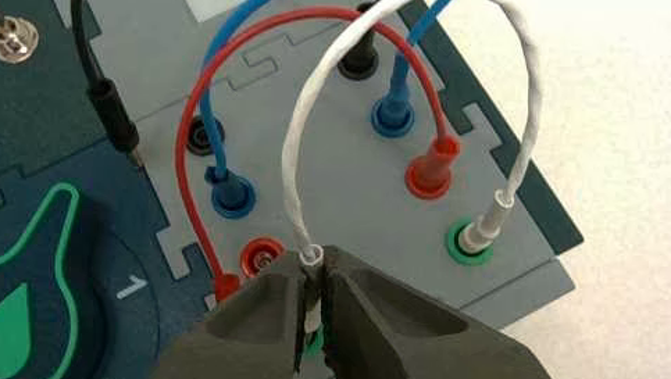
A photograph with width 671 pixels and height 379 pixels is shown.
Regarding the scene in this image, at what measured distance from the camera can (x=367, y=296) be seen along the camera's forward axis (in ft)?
0.353

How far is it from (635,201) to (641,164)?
0.060 ft

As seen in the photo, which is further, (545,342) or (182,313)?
(545,342)

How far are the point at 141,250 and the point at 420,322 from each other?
10.9 cm

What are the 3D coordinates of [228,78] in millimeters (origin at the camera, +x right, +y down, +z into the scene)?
(-36, -37, 195)

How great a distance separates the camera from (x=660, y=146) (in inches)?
11.24

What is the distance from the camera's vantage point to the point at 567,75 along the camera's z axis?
0.963 ft

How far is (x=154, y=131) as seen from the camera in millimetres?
189

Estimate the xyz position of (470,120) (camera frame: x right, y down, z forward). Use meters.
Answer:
(0.042, -0.022, 0.194)

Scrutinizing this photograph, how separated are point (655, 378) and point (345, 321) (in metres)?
0.201

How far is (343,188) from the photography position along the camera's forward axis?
0.186 metres

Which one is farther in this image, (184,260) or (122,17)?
(122,17)

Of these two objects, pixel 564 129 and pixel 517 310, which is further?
pixel 564 129

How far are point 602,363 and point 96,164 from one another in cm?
21.7

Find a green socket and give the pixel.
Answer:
(316, 343)

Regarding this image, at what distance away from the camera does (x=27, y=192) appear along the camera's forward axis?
183 millimetres

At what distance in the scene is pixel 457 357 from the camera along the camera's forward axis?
8.6 centimetres

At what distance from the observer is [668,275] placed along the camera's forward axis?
270 millimetres
